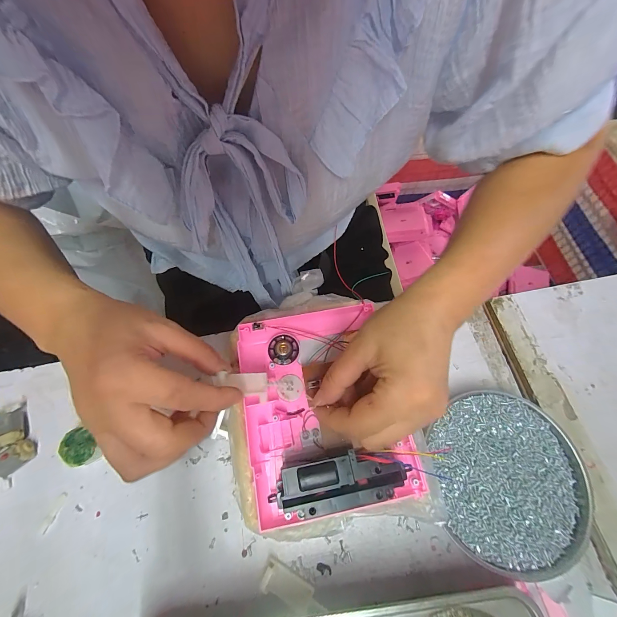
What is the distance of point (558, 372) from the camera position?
0.285 metres

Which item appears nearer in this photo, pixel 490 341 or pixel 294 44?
pixel 294 44

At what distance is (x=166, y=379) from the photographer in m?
0.177

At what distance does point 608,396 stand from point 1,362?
3.639 feet

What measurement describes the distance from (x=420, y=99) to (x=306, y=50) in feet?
0.317

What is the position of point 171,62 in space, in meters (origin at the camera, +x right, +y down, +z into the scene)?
(-0.073, -0.131, 0.152)

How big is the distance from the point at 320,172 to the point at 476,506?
0.989 feet

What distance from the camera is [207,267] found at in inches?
14.01

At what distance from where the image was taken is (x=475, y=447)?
25.7 cm

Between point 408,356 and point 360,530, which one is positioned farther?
point 360,530

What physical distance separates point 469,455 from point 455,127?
0.277 metres

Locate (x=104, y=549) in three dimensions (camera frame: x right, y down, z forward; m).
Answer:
(-0.170, 0.201, 0.238)

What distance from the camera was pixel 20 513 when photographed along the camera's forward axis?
0.248 meters

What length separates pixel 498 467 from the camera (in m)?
0.251

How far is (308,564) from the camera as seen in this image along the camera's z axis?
23.6cm

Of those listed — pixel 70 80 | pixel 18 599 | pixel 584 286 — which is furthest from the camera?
pixel 584 286

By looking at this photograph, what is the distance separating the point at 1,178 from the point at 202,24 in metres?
0.204

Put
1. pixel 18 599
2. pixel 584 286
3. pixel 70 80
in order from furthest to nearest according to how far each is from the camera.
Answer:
1. pixel 584 286
2. pixel 18 599
3. pixel 70 80

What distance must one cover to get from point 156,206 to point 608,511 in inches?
17.07

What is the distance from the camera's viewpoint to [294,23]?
0.148 metres

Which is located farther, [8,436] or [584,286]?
[584,286]

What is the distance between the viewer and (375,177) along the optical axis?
0.260 m

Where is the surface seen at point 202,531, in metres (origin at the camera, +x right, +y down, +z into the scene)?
(-0.091, 0.190, 0.243)
